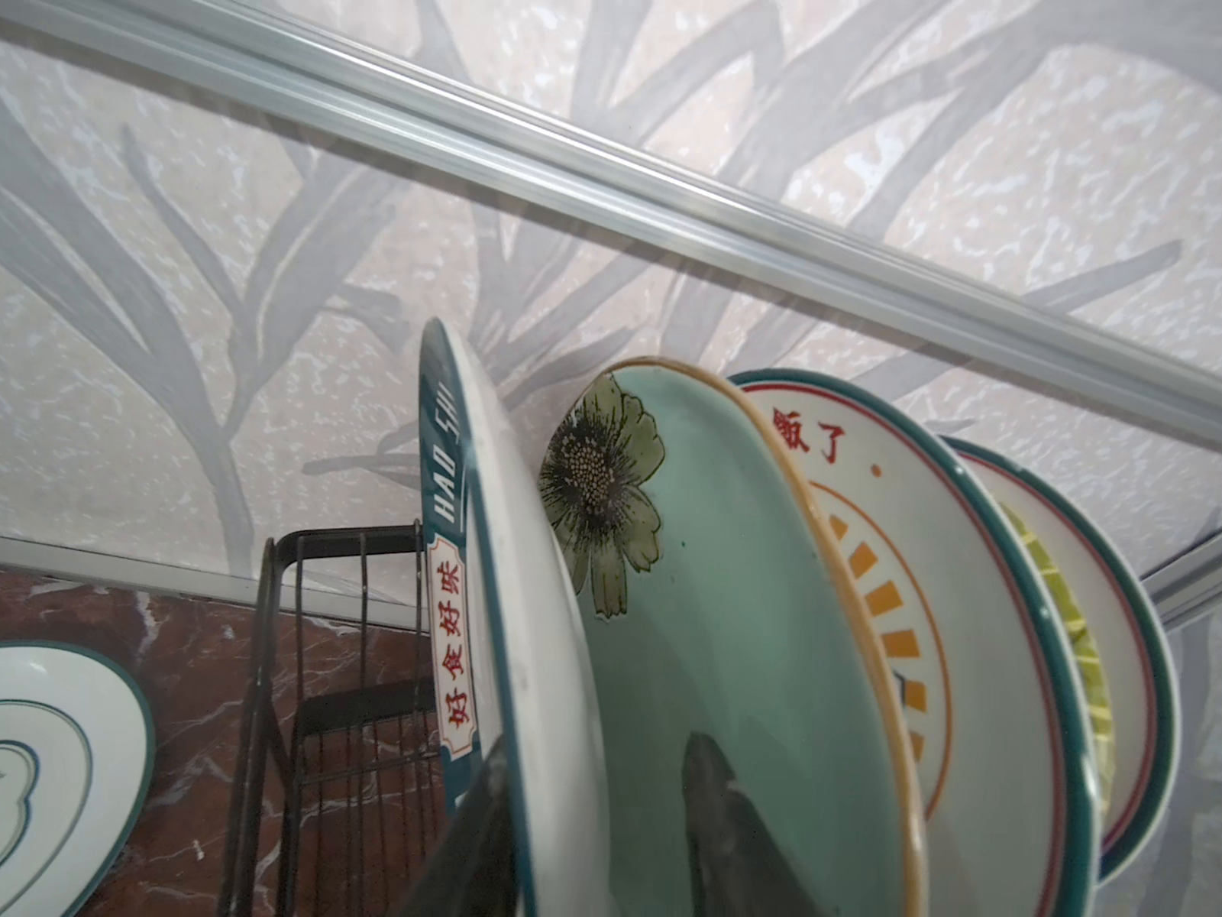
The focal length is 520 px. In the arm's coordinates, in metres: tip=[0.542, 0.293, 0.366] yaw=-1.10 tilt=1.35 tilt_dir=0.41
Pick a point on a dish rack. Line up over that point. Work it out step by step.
Dish rack: at (359, 788)
Spot straight below the gripper: (603, 756)
Gap right in the image ≈ -0.088 m
Gap up in the image ≈ 0.104 m, ignoring height (the point only appears below the landing spot because of the viewpoint)
Image right, in the arm's axes = (cos(yaw), sin(yaw)) = (cos(-1.10), sin(-1.10)) = (0.454, -0.891)
Image up, in the arm's axes = (-sin(yaw), cos(yaw)) = (0.891, 0.454)
Move = gap right × image right + gap up × image up = -0.088 × (0.454, -0.891) + 0.104 × (0.891, 0.454) = (0.053, 0.126) m
New position = tip + move = (0.542, 0.293) + (0.053, 0.126) = (0.595, 0.419) m
Distance to move = √(0.053² + 0.126²) = 0.137 m
Lined up to begin with (within 0.02 m)? 0.137 ≥ 0.02, so no
